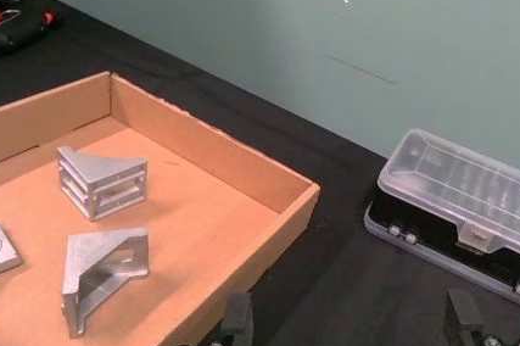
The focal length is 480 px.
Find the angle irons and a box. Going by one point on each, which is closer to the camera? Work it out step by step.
Angle irons: at (101, 180), depth: about 29.6 cm
Box: at (230, 167), depth: about 35.9 cm
Comparison: 29.6 < 35.9
Closer to the camera: angle irons
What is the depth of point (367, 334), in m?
0.284
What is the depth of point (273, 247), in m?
0.296
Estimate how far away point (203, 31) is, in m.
0.828
